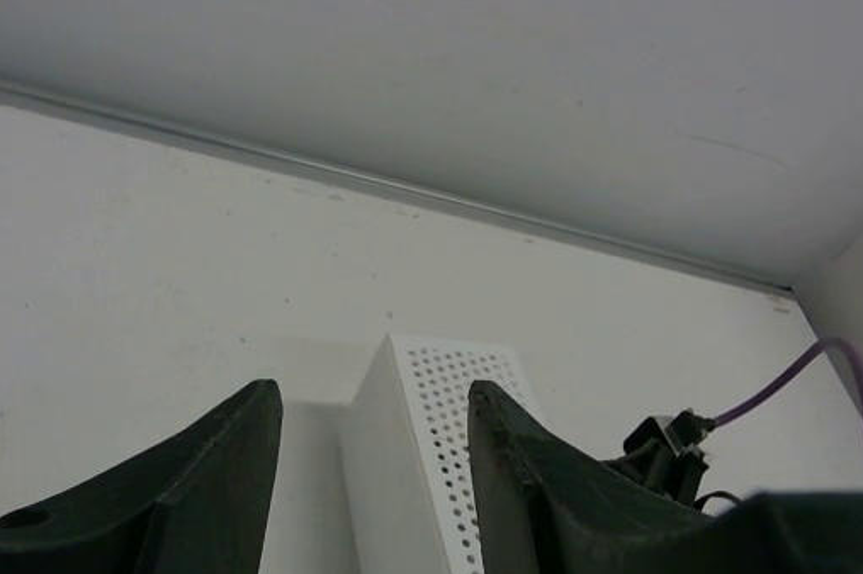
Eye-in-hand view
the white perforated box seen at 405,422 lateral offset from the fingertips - Right: 1 cm
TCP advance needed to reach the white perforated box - 13 cm
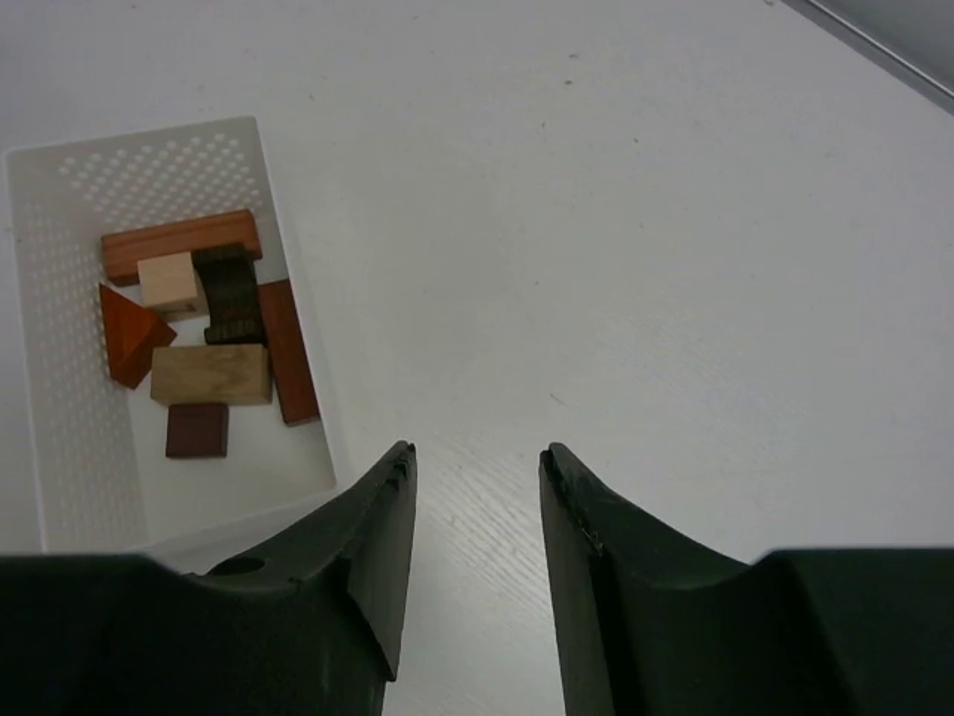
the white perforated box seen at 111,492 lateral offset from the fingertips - Left: 18 cm
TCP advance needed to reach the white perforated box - 6 cm
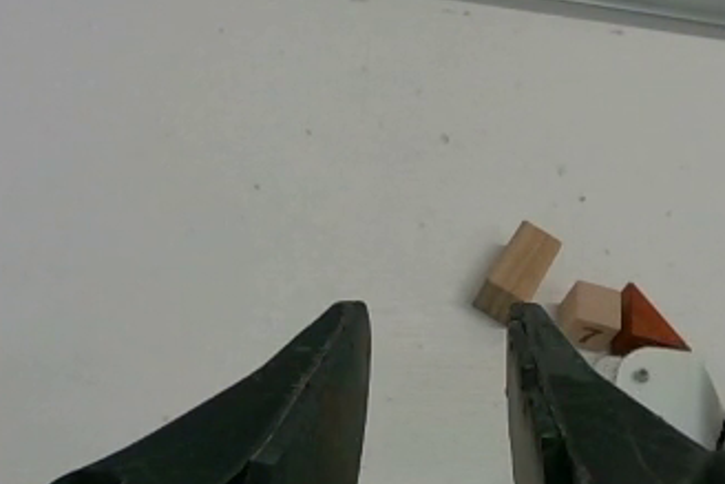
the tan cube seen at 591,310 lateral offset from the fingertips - Right: 8 cm
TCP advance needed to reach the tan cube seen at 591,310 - 21 cm
